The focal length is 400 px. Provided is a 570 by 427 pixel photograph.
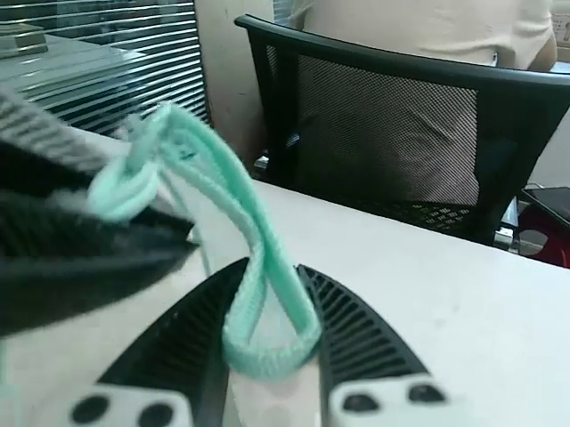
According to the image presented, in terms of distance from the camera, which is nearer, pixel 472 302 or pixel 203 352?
pixel 203 352

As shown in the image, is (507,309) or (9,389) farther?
(507,309)

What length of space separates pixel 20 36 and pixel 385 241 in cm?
73.6

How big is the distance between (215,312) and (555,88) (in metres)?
0.547

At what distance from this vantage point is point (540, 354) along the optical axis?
1.053 feet

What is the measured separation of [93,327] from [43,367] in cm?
4.0

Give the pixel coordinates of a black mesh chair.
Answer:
[402,125]

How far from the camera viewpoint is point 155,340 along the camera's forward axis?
0.304ft

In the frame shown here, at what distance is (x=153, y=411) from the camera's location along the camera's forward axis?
7.4 centimetres

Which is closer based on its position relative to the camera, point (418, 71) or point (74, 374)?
point (74, 374)

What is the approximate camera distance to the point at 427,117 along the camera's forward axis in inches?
23.04

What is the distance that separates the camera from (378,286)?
0.362 m

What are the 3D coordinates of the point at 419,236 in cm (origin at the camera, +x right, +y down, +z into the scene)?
(13.0, 2.4, 42.3)

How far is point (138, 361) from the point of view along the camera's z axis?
86mm

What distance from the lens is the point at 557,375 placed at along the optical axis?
307 millimetres

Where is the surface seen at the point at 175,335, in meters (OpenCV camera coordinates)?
(-0.028, 0.029, 0.095)

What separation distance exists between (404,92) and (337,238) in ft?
0.932

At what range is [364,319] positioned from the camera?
104mm
